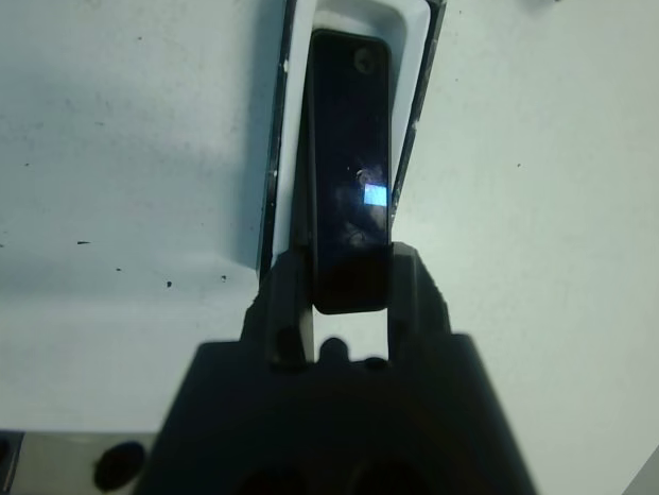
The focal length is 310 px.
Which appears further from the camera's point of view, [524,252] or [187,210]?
[524,252]

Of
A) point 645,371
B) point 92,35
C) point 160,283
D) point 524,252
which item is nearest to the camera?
point 92,35

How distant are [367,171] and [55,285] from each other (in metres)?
0.130

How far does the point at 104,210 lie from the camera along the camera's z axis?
4.89 inches

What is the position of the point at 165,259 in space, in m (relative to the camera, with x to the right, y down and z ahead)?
(-0.069, 0.005, 0.136)

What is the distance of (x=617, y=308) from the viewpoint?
244 mm

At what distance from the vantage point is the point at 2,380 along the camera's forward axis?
5.24 inches

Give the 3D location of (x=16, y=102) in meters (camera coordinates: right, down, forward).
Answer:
(-0.103, -0.048, 0.107)

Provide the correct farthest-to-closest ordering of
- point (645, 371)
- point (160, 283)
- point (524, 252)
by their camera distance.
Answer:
point (645, 371)
point (524, 252)
point (160, 283)

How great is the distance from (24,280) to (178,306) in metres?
0.056

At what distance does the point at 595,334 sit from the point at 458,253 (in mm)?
177

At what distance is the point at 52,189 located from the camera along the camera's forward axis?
117 mm

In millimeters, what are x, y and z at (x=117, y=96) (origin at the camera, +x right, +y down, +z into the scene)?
(-73, -52, 114)

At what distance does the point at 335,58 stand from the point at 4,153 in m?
0.117

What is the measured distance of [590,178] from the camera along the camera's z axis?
188mm

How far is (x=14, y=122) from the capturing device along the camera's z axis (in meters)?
0.108

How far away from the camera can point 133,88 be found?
0.377 ft

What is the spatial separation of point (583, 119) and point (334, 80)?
0.510 feet

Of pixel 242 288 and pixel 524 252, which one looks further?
pixel 524 252

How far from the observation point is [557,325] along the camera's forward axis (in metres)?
0.228

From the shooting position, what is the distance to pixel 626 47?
0.539 feet

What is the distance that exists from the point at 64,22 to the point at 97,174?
0.048 meters

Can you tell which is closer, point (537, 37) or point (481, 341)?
point (537, 37)
